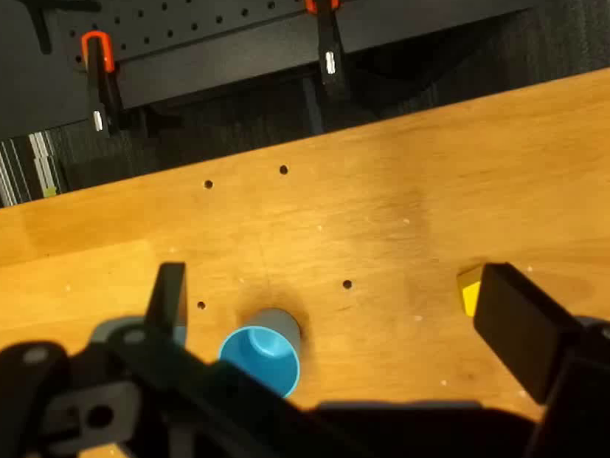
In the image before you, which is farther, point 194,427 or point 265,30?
point 265,30

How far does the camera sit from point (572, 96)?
0.494m

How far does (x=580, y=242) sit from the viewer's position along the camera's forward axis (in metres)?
0.515

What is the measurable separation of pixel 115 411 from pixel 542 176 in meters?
0.477

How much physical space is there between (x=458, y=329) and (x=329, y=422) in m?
0.485

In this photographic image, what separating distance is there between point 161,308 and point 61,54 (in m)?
0.527

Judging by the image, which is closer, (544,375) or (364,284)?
(544,375)

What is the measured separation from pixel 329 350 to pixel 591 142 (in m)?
0.303

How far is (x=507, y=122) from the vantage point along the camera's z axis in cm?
50.5

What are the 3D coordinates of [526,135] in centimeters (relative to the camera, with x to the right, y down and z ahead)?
(19.2, -8.2, 50.5)

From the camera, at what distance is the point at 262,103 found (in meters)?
1.280

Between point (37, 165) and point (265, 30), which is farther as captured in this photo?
point (37, 165)

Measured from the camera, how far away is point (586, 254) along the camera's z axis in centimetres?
51.6

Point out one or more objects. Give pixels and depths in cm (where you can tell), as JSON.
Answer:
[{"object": "yellow cube", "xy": [470, 292]}, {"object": "blue cup", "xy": [268, 349], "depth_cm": 57.0}]

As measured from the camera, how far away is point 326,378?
22.50 inches

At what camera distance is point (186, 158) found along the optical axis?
1336 mm

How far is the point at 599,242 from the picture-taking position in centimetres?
51.3

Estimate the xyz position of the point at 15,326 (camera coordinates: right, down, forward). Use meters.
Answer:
(-0.352, 0.118, 0.621)
